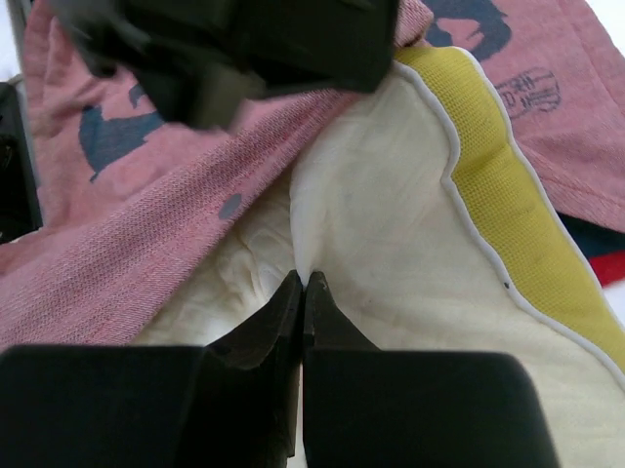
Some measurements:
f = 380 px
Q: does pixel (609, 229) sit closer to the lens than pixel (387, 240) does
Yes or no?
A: No
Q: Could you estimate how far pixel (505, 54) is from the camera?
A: 29.7 centimeters
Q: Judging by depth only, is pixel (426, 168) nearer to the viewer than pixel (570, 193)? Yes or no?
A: Yes
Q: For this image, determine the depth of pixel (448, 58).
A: 13.5 centimeters
